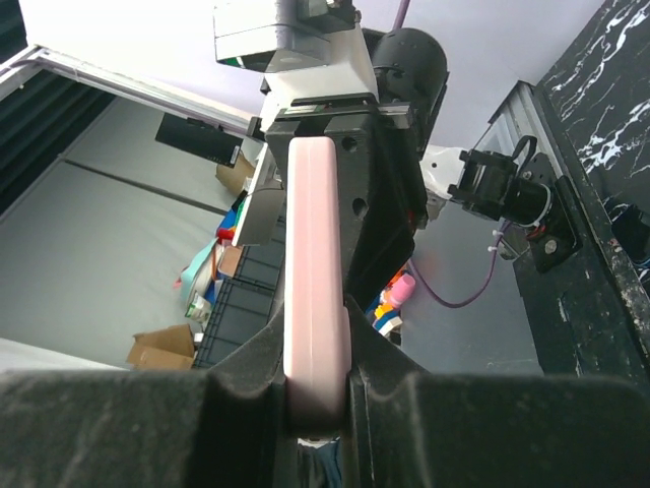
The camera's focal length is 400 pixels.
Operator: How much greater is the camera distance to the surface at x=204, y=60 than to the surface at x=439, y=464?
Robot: 76.1 cm
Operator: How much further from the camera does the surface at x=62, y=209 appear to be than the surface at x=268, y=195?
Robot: 177.9 cm
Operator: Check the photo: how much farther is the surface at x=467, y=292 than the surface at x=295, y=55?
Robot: 52.8 cm
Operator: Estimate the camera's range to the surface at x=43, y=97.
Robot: 285.4 cm
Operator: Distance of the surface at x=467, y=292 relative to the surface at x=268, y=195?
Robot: 61.4 cm
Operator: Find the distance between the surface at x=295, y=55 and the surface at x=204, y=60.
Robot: 72.2 cm
